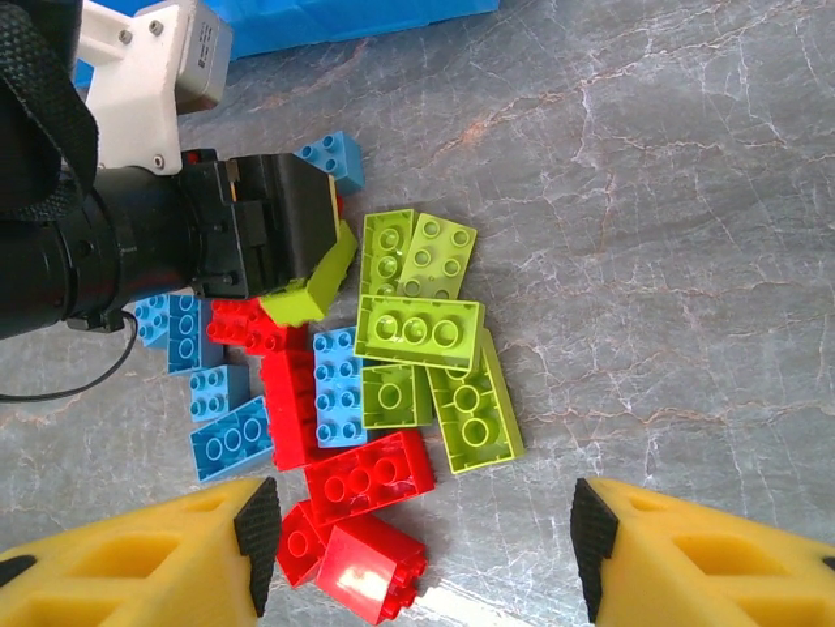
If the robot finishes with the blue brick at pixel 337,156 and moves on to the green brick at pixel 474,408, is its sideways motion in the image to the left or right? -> right
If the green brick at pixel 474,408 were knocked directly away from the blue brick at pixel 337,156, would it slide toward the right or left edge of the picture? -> right
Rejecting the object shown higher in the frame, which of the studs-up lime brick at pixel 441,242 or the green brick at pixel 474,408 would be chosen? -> the green brick
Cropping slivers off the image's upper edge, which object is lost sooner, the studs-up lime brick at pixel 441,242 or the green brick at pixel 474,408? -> the studs-up lime brick
